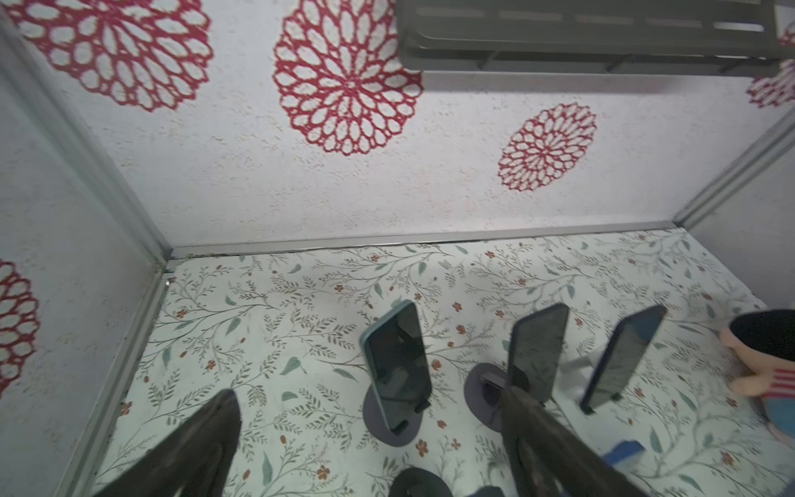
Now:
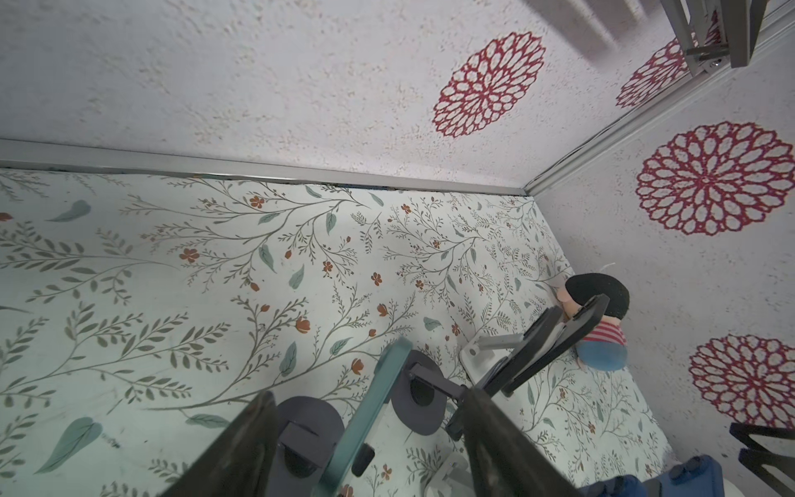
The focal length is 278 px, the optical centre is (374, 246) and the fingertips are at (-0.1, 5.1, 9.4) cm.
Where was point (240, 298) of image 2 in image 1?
[362, 312]
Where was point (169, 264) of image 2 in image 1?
[330, 292]
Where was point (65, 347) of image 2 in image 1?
[290, 326]
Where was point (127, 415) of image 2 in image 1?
[309, 360]
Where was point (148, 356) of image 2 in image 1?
[319, 335]
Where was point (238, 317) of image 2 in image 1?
[360, 322]
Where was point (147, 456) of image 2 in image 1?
[316, 381]
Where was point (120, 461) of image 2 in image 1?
[306, 379]
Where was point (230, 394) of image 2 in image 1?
[354, 362]
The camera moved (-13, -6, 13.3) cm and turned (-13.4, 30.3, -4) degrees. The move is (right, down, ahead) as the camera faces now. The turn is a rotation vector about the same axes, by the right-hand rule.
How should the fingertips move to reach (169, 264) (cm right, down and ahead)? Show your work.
In image 1: (330, 292)
Lens distortion: small, but non-square pixels can throw off triangulation
Depth ≈ 25.8 cm
Right of the camera = (x − centre x) × depth ÷ focal length = (169 − 374) × 25.8 ÷ 278 = -19.0 cm
Down from the camera = (y − centre y) × depth ÷ focal length = (264 − 246) × 25.8 ÷ 278 = 1.7 cm
From the fingertips = (right, down, depth) − fingertips = (-19.0, 1.7, 25.8) − (-0.1, 5.1, 9.4) = (-18.9, -3.4, 16.4) cm
Is that point where the fingertips would close? no
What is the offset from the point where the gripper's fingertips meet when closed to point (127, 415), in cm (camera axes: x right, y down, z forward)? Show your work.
In image 1: (309, 360)
Lens distortion: small
Corrected for the turn = (309, 360) rotated by (13.4, -30.3, 4) degrees = (116, 301)
Parallax in y = 301 − 415 = -114 px
Pixels from centre = 301 − 246 = 55 px
Depth = (focal length × move down − pixels from centre × move ahead) ÷ parallax = (278 × (-6) − 55 × 13.3) ÷ (-114) = (-1668 − 731.5) ÷ (-114) = -2399.5 ÷ (-114) = 21.0 cm
Right of the camera ≈ -18.6 cm
Down from the camera ≈ 12.0 cm
From the fingertips = (right, down, depth) − fingertips = (-18.6, 12.0, 21.0) − (-0.1, 5.1, 9.4) = (-18.5, 6.9, 11.6) cm
Is that point where the fingertips would close? no
